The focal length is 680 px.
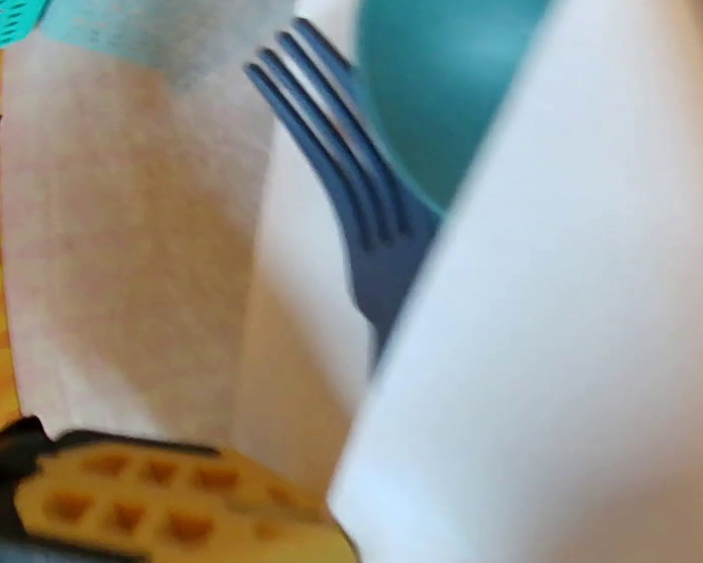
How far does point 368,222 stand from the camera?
106mm

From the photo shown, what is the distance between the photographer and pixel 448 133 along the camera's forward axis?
82 millimetres

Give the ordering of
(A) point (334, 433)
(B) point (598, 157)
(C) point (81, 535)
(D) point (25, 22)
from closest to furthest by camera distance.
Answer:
(B) point (598, 157), (C) point (81, 535), (A) point (334, 433), (D) point (25, 22)

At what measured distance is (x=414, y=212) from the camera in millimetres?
98

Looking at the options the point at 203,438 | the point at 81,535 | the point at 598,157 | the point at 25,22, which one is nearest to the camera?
the point at 598,157

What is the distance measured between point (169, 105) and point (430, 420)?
4.94 inches

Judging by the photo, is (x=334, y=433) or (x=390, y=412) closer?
(x=390, y=412)

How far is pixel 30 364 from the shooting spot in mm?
423

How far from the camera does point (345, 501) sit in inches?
4.50

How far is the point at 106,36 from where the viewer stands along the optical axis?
8.83 inches

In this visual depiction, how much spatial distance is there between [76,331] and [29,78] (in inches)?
6.60

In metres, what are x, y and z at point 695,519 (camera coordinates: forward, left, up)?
(0.063, -0.037, -0.025)

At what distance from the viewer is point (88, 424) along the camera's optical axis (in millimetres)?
303

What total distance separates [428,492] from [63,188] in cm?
25.1

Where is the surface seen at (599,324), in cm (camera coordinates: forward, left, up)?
(7.0, -2.7, -0.4)

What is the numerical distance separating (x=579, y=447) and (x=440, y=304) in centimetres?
2.7

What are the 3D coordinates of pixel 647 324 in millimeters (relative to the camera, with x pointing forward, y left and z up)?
(66, -31, -4)

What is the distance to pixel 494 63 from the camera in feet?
0.247

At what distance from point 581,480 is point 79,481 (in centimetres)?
9.2

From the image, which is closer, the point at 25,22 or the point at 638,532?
the point at 638,532

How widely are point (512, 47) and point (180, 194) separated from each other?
4.76 inches

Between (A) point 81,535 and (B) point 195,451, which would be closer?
(A) point 81,535

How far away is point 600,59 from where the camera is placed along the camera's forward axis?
0.066 m
